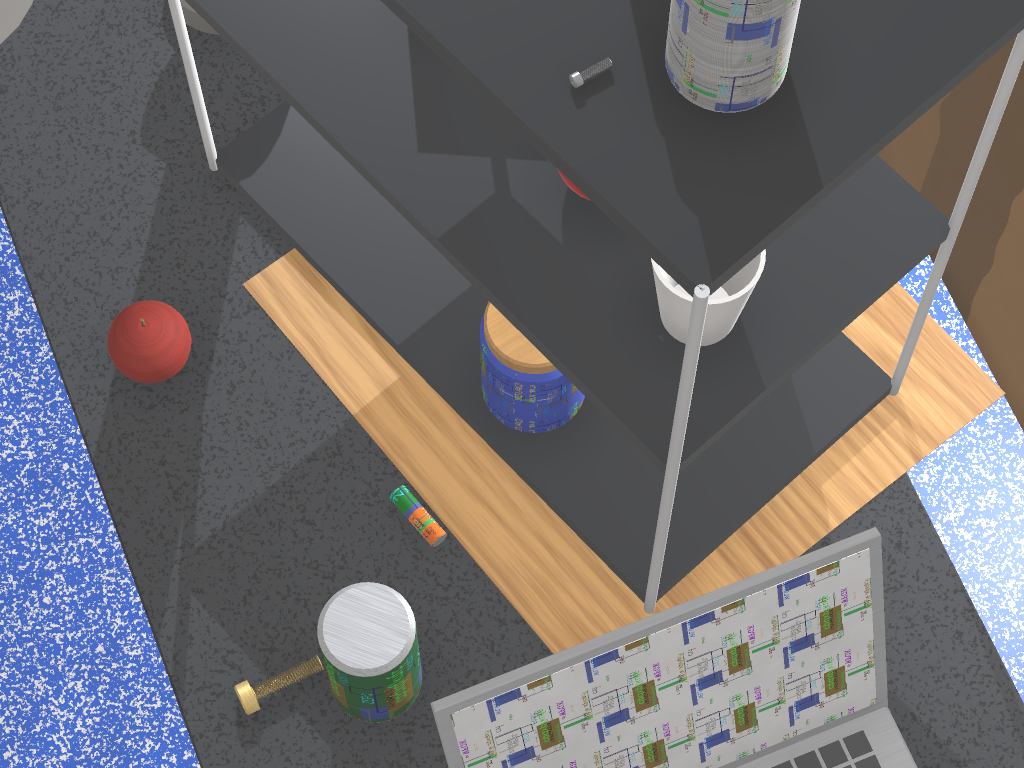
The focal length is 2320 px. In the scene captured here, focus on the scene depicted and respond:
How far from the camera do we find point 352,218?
1.792 m

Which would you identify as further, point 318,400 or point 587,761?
point 318,400

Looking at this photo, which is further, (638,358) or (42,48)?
(42,48)

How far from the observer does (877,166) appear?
1.521 m

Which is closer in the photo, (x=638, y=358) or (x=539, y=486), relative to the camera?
(x=638, y=358)

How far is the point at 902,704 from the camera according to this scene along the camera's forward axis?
5.426 ft

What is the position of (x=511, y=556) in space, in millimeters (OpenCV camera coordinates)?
(0, 126, 1698)

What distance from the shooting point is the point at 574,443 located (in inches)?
67.58

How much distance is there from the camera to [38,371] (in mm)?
2427

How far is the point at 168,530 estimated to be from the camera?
170.8 cm

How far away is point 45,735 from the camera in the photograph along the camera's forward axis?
2270mm

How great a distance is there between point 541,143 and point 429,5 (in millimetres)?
104

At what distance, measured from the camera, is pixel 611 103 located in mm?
1247

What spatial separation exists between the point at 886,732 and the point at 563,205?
44.6 cm

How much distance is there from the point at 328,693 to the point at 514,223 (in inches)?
15.10

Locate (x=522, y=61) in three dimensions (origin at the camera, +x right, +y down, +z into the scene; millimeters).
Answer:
(6, -175, 1258)

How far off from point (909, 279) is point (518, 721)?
1.109 meters
